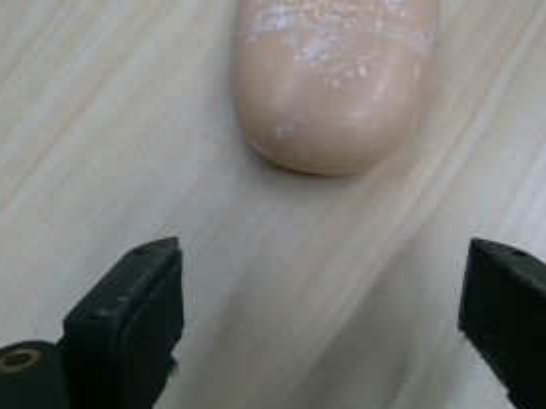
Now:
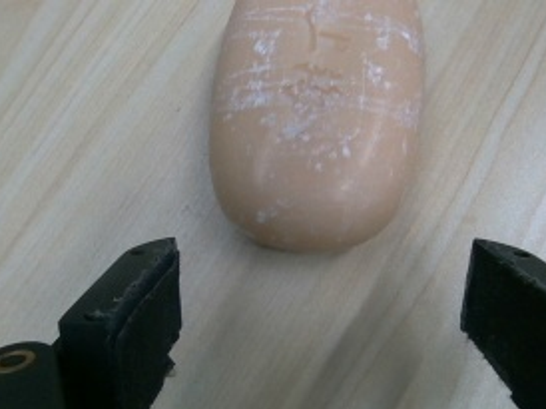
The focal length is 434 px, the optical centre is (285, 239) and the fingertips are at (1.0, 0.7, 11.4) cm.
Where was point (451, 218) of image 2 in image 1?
[457, 156]
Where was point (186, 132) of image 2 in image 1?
[207, 65]
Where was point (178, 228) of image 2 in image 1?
[196, 153]
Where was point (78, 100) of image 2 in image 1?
[105, 32]
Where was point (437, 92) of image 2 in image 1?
[449, 37]
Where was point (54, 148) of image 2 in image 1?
[80, 76]
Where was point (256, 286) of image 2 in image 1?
[269, 206]
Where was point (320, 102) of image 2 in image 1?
[339, 25]
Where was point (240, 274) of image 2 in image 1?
[254, 196]
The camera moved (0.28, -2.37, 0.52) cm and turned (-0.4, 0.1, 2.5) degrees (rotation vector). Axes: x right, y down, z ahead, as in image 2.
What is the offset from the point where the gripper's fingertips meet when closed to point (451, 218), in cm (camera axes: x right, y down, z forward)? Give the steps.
In image 1: (457, 156)
Lens distortion: small
With the camera's turn undone = (457, 156) rotated by (0.4, -0.1, -2.5) degrees = (453, 145)
Shift in y = 145 - 218 = -73 px
Pixels from centre = 145 - 239 = -94 px
Depth = (focal length * move down - pixels from centre * move ahead) / shift = (434 * (-2.37) - (-94) * 0.52) / (-73) = (-1028.58 - (-48.88)) / (-73) = -979.7 / (-73) = 13.4 cm
Right of the camera = (x - centre x) * depth / focal length = (451 - 285) * 13.4 / 434 = 5.1 cm
Down from the camera = (y - centre y) * depth / focal length = (218 - 239) * 13.4 / 434 = -0.6 cm
Offset = (right, down, depth) - fingertips = (5.1, -0.6, 13.4) - (1.0, 0.7, 11.4) = (4.1, -1.3, 2.0) cm
Between the fingers? no
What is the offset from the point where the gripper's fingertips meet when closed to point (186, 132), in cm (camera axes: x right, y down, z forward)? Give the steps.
In image 1: (207, 65)
Lens distortion: small
With the camera's turn undone = (207, 65) rotated by (0.4, -0.1, -2.5) degrees = (198, 65)
Shift in y = 65 - 132 = -67 px
Pixels from centre = 65 - 239 = -174 px
Depth = (focal length * move down - pixels from centre * move ahead) / shift = (434 * (-2.37) - (-174) * 0.52) / (-67) = (-1028.58 - (-90.48)) / (-67) = -938.1 / (-67) = 14.0 cm
Right of the camera = (x - centre x) * depth / focal length = (186 - 285) * 14.0 / 434 = -3.2 cm
Down from the camera = (y - centre y) * depth / focal length = (132 - 239) * 14.0 / 434 = -3.5 cm
Offset = (right, down, depth) - fingertips = (-3.2, -3.5, 14.0) - (1.0, 0.7, 11.4) = (-4.2, -4.2, 2.6) cm
Between the fingers? no
